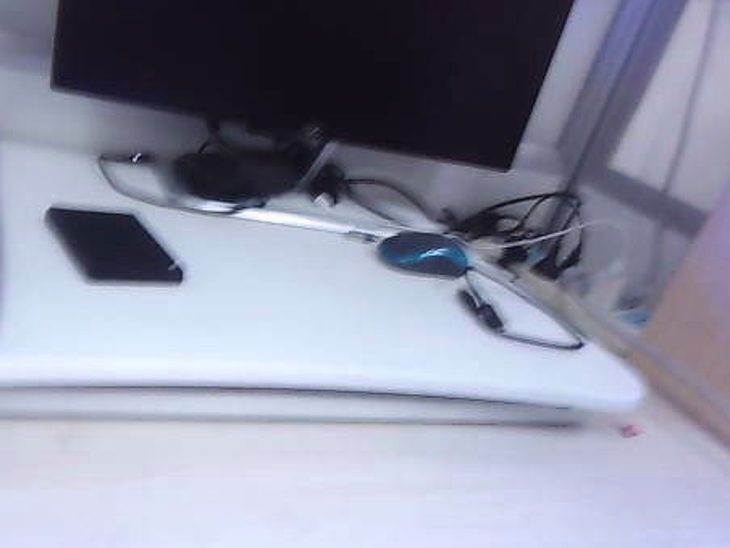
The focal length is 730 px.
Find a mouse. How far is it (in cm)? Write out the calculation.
Location: (412, 251)
Opposite edges: (378, 248), (468, 258)
Size in pixels = √((468 - 378)² + (258 - 248)²) = 91 px
Physical size ≈ 9.2 cm
Depth = focal length · physical size / size in pixels = 730 · 9.2 / 91 = 73.8 cm
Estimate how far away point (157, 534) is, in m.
0.427
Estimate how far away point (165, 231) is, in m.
0.677
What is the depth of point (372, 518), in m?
0.490
